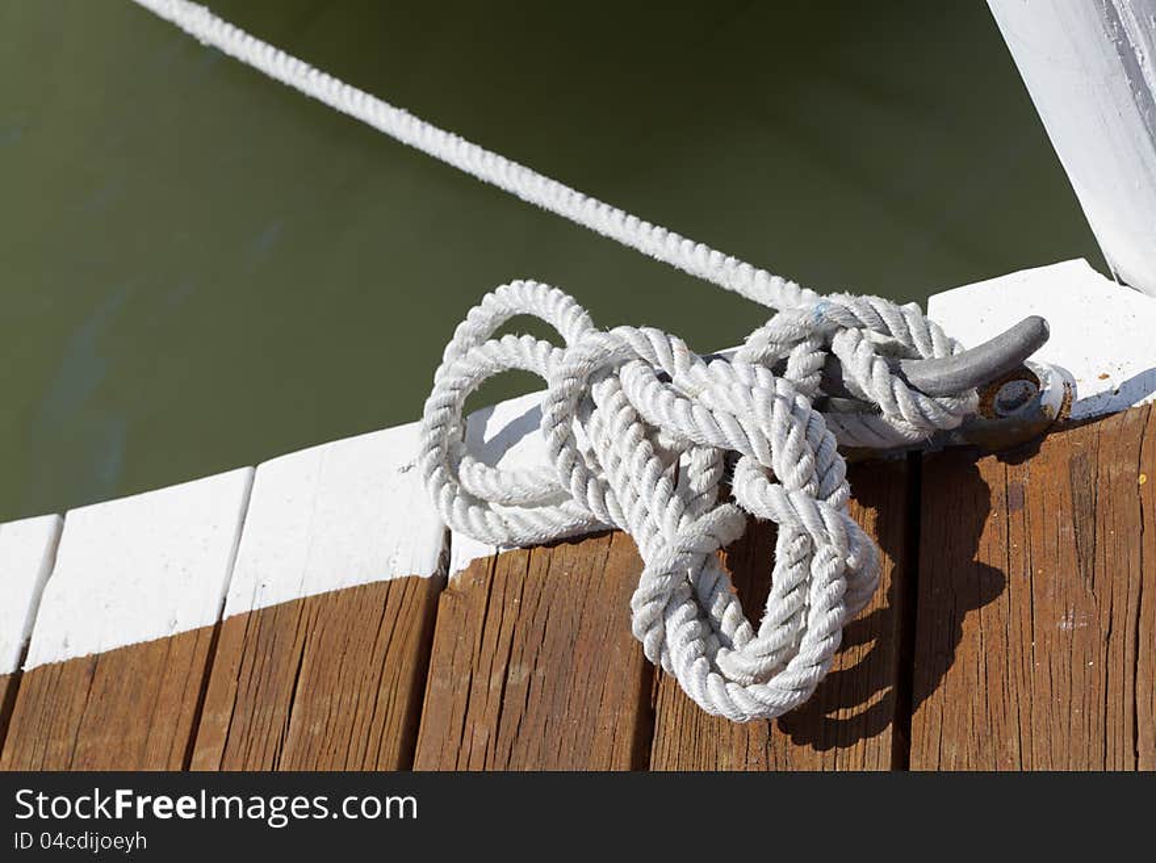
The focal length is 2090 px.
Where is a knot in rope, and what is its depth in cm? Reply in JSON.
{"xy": [681, 463], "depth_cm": 125.9}
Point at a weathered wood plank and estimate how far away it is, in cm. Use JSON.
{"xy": [329, 612], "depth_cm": 139.0}
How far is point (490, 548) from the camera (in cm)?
137.3
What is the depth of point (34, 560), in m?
1.512
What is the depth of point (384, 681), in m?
1.348
